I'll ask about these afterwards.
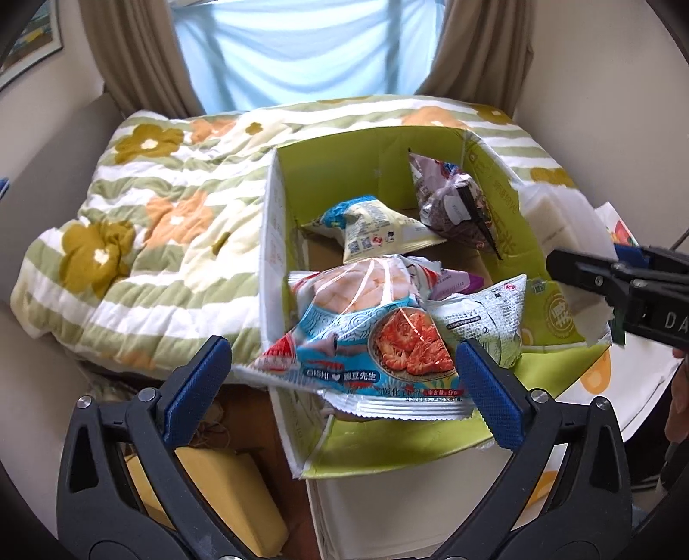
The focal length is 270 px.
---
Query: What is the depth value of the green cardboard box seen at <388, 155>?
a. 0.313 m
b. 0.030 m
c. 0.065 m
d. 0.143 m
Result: a
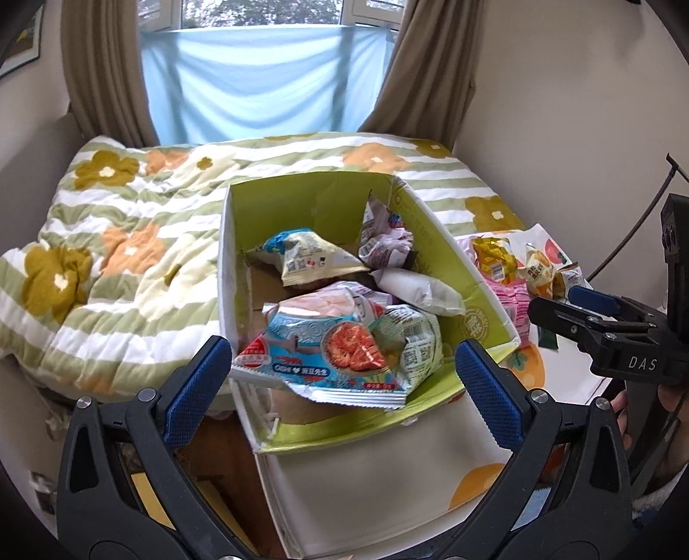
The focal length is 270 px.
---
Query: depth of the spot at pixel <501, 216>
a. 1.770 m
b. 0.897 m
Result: b
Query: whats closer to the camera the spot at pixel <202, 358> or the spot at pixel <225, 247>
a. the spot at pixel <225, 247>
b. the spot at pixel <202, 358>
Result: b
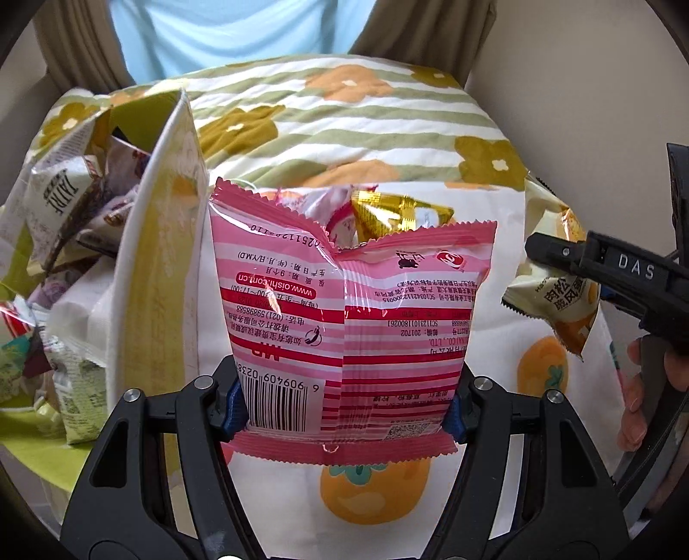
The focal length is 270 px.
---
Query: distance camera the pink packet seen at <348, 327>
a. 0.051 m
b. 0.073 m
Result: b
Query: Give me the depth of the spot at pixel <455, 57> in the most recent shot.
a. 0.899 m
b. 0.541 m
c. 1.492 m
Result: a
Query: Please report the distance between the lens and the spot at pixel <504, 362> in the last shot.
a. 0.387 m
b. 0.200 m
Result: b
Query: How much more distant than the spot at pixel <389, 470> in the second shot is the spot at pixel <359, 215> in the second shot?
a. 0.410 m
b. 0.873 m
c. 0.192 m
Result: c
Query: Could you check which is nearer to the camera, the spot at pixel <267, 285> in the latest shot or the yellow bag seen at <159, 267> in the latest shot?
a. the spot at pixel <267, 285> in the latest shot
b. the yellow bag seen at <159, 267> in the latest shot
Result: a
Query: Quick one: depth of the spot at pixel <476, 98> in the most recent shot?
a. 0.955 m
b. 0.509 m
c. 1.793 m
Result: a
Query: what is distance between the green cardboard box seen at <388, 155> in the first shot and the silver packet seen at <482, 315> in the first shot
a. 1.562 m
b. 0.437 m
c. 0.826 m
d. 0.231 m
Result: d
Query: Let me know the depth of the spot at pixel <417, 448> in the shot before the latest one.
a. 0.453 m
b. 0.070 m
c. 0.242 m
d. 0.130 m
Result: c
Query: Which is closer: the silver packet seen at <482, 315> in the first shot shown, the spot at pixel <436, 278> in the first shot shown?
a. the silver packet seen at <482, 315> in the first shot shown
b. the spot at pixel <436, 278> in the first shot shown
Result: a
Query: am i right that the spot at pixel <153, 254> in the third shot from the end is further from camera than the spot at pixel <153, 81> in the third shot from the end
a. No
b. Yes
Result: a
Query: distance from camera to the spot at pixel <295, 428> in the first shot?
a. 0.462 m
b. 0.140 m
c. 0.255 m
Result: b
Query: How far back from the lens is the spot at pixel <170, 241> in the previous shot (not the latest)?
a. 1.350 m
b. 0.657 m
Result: b
